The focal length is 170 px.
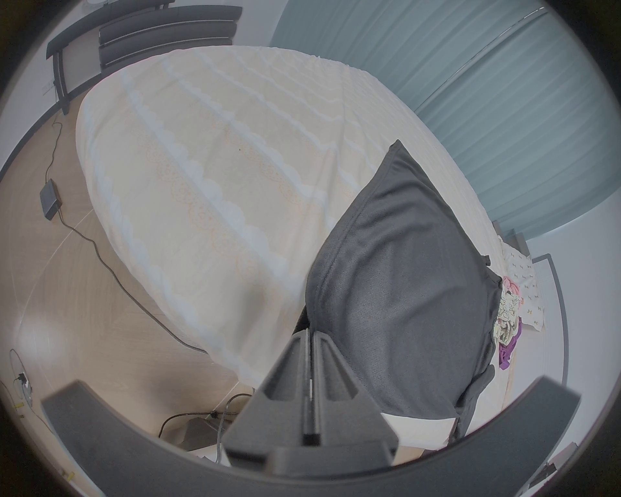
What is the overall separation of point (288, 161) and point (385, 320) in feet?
0.629

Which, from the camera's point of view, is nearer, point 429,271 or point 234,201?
point 234,201

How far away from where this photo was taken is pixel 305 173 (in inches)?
6.86

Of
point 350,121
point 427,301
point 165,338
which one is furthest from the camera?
point 165,338

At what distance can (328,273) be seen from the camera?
14.0 centimetres

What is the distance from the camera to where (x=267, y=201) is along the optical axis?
0.144m

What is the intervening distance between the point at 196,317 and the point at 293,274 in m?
0.079

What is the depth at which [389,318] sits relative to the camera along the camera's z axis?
5.93 inches

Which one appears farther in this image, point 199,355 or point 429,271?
point 199,355

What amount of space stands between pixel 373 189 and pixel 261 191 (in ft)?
0.486

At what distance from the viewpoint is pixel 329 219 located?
0.549 ft

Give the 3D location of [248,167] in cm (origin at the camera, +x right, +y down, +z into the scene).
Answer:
(-5.9, -7.8, 14.6)

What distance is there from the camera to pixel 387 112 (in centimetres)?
44.6

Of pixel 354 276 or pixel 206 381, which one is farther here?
pixel 206 381

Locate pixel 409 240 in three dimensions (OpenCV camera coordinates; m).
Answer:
(0.133, -0.011, 0.204)

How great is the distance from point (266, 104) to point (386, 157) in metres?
0.218

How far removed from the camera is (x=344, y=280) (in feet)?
0.470

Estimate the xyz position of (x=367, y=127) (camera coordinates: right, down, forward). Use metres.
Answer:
(0.124, -0.258, 0.301)

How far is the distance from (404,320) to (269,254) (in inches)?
6.04

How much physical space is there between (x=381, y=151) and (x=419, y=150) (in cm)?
28.9

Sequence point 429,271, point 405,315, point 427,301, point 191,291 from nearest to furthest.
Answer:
1. point 191,291
2. point 405,315
3. point 427,301
4. point 429,271

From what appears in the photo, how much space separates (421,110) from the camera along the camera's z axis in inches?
37.58

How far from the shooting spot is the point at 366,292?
0.150 m
